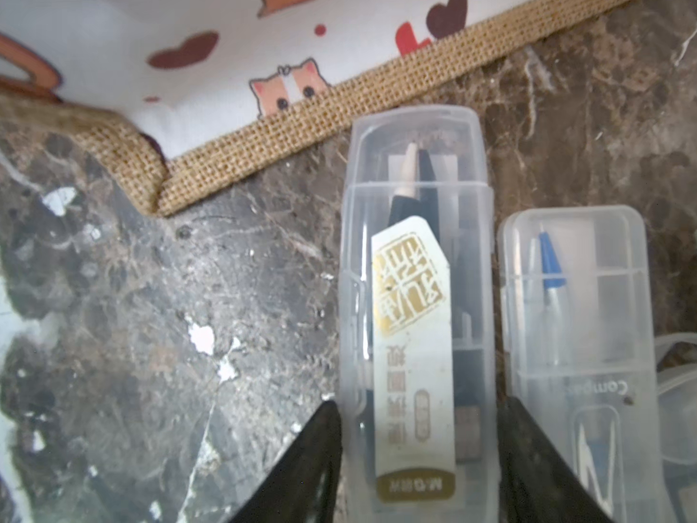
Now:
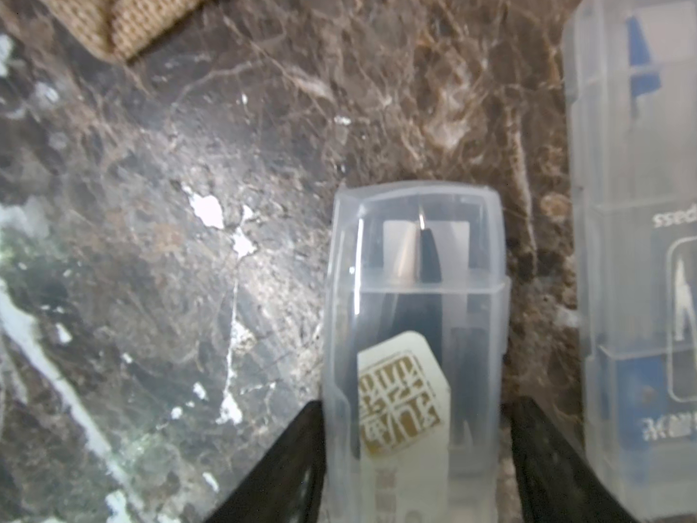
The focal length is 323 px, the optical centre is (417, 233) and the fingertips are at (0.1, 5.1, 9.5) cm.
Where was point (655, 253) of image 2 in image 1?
[563, 416]
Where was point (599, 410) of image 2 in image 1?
out of view
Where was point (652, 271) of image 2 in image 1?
[563, 431]
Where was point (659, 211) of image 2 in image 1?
[563, 383]
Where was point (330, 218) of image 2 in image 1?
[305, 353]
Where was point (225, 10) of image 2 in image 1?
[249, 188]
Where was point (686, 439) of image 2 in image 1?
out of view
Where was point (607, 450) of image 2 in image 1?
out of view
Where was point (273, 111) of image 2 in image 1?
[273, 264]
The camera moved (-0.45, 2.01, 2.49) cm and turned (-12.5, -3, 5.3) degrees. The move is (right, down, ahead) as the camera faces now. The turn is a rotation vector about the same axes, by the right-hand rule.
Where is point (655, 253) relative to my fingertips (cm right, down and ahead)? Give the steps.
Match in image 1: (563, 416)
Lens distortion: small
Without the rotation = (563, 416) rotated by (12.5, 3, -5.3) degrees = (582, 322)
Parallax in x = 582 − 655 = -73 px
Pixels from centre = 582 − 417 = 165 px
Depth = (focal length × move right − pixels from centre × move ahead) / parallax = (323 × (-0.45) − 165 × 2.49) / (-73) = (-145.35 − 410.85) / (-73) = -556.2 / (-73) = 7.6 cm
Right of the camera = (x − centre x) × depth / focal length = (655 − 417) × 7.6 / 323 = 5.6 cm
Down from the camera = (y − centre y) × depth / focal length = (253 − 233) × 7.6 / 323 = 0.5 cm
From the fingertips = (right, down, depth) − fingertips = (5.6, 0.5, 7.6) − (0.1, 5.1, 9.5) = (5.5, -4.6, -1.9) cm
If I closed now, would that point be between the fingertips? no
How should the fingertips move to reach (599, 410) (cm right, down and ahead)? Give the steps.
Match in image 1: out of view, so can't triangulate
Estimated depth ≈ 8.6 cm
Right of the camera ≈ 4.9 cm
Down from the camera ≈ 4.4 cm
From the fingertips = (right, down, depth) − fingertips = (4.9, 4.4, 8.6) − (0.1, 5.1, 9.5) = (4.8, -0.7, -0.9) cm
If I closed now, would that point be between the fingertips? maybe
